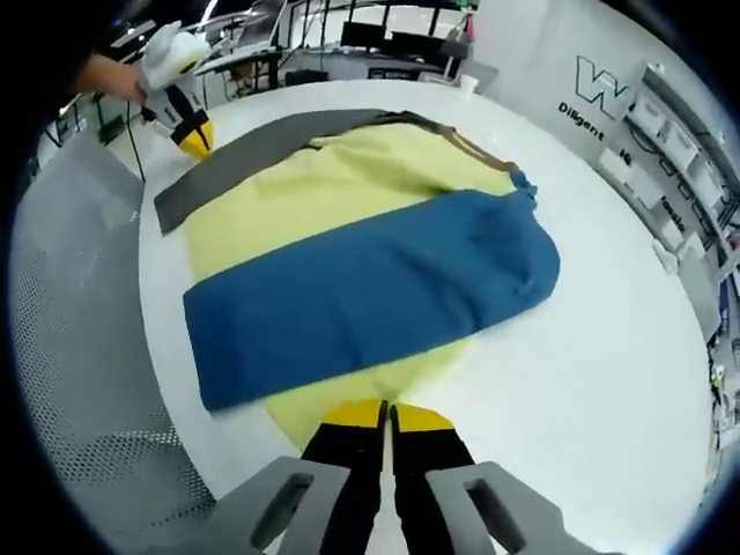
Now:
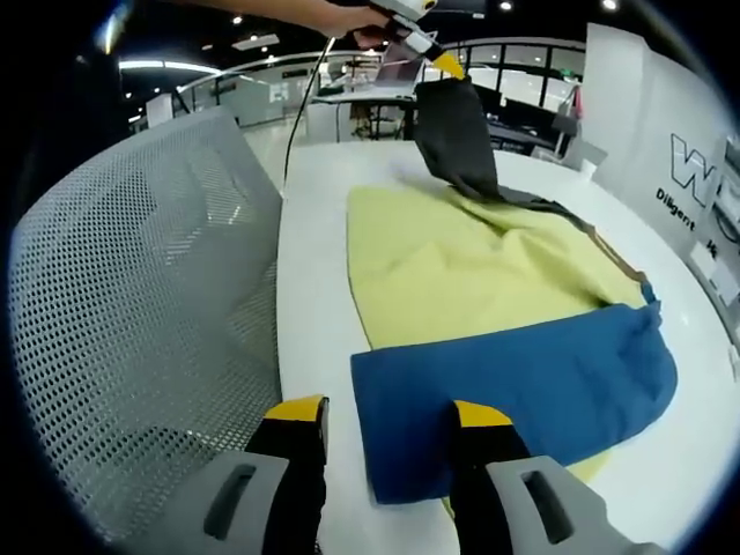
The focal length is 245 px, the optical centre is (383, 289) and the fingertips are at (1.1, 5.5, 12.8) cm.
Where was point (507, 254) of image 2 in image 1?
[319, 168]
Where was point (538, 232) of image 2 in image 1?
[354, 140]
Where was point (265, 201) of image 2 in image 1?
[134, 192]
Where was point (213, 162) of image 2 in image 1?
[91, 180]
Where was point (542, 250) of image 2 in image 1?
[357, 155]
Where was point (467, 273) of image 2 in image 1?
[281, 194]
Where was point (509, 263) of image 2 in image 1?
[323, 175]
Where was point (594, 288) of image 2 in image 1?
[425, 178]
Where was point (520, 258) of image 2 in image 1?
[337, 168]
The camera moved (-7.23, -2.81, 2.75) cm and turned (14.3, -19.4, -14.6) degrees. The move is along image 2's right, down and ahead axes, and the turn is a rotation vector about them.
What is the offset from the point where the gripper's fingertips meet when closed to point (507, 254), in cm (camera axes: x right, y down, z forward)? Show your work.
Match in image 1: (319, 168)
Lens distortion: too large to triangulate
Estimated depth ≈ 20.0 cm
Right of the camera ≈ 11.1 cm
Down from the camera ≈ -3.1 cm
Offset = (right, down, depth) − fingertips = (11.1, -3.1, 20.0) − (1.1, 5.5, 12.8) = (10.0, -8.6, 7.2) cm
Between the fingers? no
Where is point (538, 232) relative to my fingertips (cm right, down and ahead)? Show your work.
Match in image 1: (354, 140)
Lens distortion: too large to triangulate
Estimated depth ≈ 20.4 cm
Right of the camera ≈ 15.3 cm
Down from the camera ≈ -5.6 cm
Offset = (right, down, depth) − fingertips = (15.3, -5.6, 20.4) − (1.1, 5.5, 12.8) = (14.2, -11.1, 7.6) cm
Between the fingers? no
